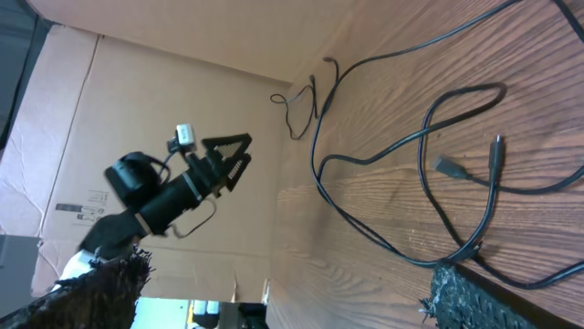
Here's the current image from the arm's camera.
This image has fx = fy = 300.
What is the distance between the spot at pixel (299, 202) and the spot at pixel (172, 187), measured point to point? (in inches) approx 15.1 inches
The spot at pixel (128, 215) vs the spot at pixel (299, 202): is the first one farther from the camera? No
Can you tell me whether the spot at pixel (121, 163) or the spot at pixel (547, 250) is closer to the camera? The spot at pixel (547, 250), by the look of it.
